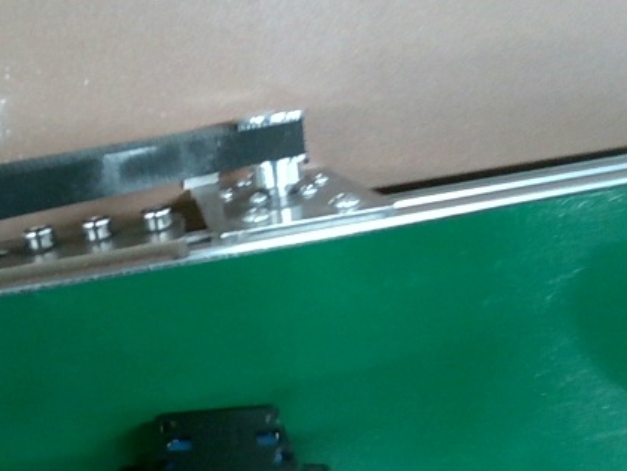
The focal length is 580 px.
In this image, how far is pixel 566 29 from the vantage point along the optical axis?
22.9 centimetres

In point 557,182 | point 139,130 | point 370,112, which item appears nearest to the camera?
point 557,182

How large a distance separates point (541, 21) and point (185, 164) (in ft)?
0.487

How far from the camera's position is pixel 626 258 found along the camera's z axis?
17.4cm

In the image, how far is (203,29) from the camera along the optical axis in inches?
7.46

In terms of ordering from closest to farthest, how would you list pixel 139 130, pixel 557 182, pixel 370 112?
1. pixel 557 182
2. pixel 139 130
3. pixel 370 112

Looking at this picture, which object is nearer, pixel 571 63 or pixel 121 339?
pixel 121 339

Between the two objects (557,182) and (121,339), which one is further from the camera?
(557,182)

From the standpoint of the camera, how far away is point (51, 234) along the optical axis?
0.138m

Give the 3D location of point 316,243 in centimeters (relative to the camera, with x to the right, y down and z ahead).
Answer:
(0.0, 0.2, 14.5)

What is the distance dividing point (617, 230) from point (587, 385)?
0.163ft

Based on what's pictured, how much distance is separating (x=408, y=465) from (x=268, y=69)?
136 millimetres

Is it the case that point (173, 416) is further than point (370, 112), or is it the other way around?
point (370, 112)

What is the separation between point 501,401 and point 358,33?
130mm

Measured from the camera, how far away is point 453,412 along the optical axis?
0.565ft

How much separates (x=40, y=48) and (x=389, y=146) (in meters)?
0.123

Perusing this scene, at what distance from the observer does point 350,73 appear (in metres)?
0.209

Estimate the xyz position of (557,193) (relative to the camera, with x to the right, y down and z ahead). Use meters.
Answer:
(0.065, -0.011, 0.162)

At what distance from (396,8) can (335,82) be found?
0.106 feet

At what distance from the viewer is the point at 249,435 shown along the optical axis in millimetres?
144

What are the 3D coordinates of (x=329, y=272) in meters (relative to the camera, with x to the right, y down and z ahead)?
(0.004, 0.010, 0.148)

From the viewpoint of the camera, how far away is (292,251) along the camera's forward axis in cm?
14.4

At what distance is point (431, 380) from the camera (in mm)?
167
